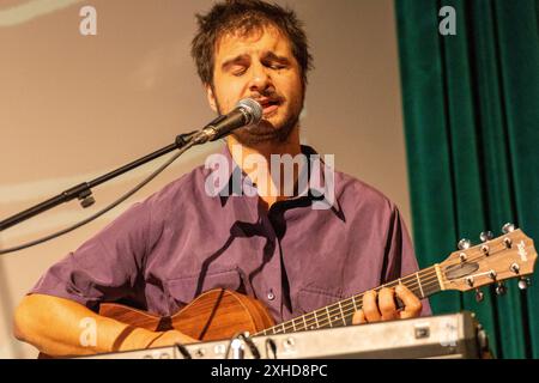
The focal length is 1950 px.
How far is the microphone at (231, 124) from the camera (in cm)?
356.7
